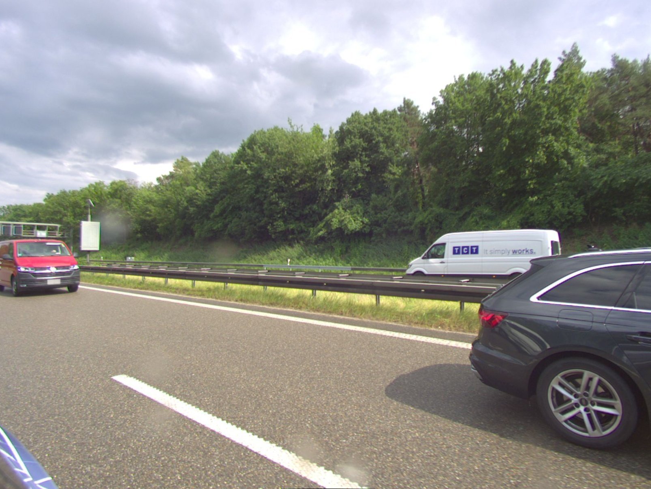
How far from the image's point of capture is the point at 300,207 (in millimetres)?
51341

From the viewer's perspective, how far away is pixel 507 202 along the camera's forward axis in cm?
3538

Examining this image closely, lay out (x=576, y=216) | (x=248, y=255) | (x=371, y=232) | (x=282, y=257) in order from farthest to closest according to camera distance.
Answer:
(x=248, y=255), (x=282, y=257), (x=371, y=232), (x=576, y=216)

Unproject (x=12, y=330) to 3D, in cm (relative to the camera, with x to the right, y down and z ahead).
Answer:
(-616, 165, 811)

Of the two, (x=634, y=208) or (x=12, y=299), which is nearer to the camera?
(x=12, y=299)

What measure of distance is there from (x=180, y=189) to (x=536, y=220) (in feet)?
193

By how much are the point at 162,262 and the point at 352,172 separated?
37.3 metres

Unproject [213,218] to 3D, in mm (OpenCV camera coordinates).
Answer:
(-16689, -3736, 60885)

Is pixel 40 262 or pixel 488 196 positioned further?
pixel 488 196

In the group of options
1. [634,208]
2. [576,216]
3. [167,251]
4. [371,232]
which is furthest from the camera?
[167,251]

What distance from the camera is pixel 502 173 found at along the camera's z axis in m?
32.5

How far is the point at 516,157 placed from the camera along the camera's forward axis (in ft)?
114

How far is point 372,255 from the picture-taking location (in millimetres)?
39532

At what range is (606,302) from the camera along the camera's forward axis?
2850mm

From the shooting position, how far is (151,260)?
227 ft

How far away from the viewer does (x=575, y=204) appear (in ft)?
100

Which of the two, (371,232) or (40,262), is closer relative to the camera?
(40,262)

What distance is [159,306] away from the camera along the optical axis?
1136 cm

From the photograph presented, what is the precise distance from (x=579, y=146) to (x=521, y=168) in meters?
4.55

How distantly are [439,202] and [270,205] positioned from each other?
2169cm

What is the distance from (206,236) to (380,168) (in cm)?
2873

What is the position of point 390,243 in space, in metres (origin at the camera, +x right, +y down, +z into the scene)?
(6.39, -0.16, 39.89)

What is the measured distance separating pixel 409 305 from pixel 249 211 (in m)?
48.4
